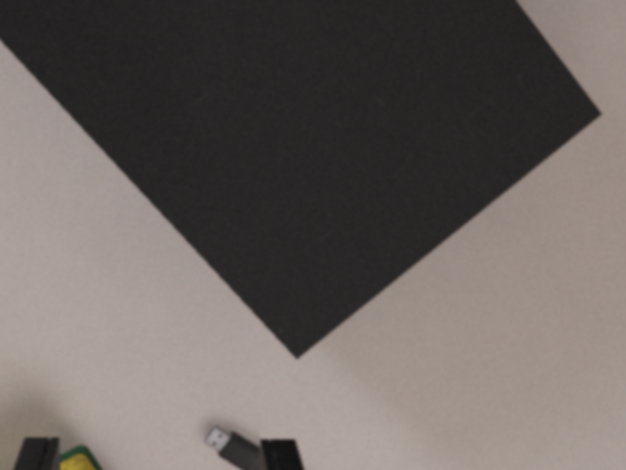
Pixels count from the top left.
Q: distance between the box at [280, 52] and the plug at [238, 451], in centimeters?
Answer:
It's about 15 centimeters.
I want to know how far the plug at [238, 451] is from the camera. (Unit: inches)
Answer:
The depth is 12 inches.
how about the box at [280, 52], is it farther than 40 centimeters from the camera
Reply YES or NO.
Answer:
NO
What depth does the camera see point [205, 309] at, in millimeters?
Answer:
Roughly 285 millimeters from the viewpoint.
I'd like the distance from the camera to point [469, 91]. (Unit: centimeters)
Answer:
23 centimeters from the camera.
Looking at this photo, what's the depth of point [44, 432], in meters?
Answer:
It's about 0.29 meters away.
